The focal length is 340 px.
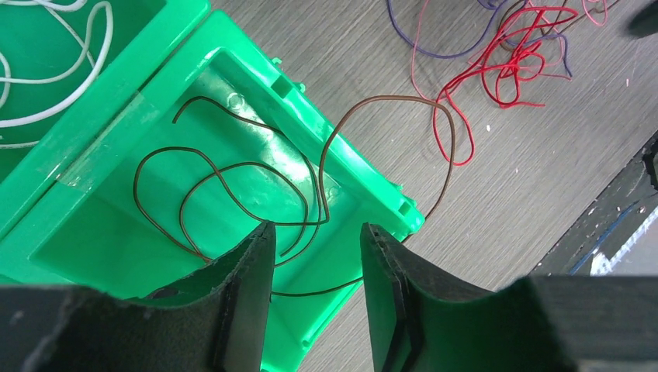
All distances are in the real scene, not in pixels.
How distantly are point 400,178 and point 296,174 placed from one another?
88 millimetres

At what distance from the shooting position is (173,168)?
0.20 metres

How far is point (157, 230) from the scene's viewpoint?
0.661 feet

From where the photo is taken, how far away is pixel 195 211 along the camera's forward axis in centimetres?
20.8

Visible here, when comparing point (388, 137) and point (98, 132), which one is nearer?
point (98, 132)

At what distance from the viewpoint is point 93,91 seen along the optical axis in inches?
4.22

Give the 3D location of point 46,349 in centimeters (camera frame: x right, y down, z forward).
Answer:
(-2.5, 1.5, 3.0)

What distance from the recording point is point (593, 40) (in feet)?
0.99

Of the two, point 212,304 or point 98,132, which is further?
point 98,132

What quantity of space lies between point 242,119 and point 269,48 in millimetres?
45

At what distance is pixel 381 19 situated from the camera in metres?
0.22

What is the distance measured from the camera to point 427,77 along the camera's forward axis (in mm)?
247

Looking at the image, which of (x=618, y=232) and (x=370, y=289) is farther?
(x=618, y=232)

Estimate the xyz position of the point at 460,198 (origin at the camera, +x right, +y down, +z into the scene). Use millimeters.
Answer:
(117, 10, 298)

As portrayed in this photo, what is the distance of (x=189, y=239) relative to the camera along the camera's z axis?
210 mm

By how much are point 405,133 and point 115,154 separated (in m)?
0.19

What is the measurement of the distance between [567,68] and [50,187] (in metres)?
0.38

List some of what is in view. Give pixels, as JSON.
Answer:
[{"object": "white cable", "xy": [46, 80]}, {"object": "brown cable", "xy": [227, 187]}]
